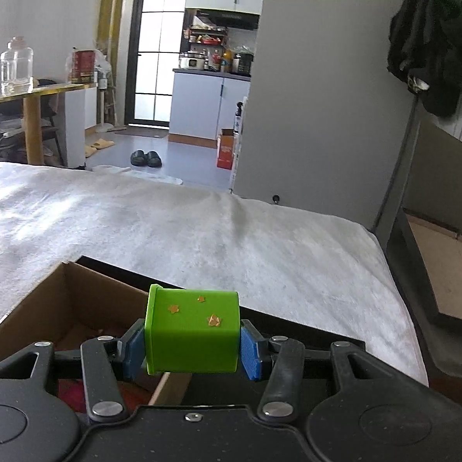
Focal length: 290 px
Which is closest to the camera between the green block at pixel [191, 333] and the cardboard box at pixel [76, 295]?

the green block

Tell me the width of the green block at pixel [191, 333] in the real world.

1.6in

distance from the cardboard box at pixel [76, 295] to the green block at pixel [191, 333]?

7.6in

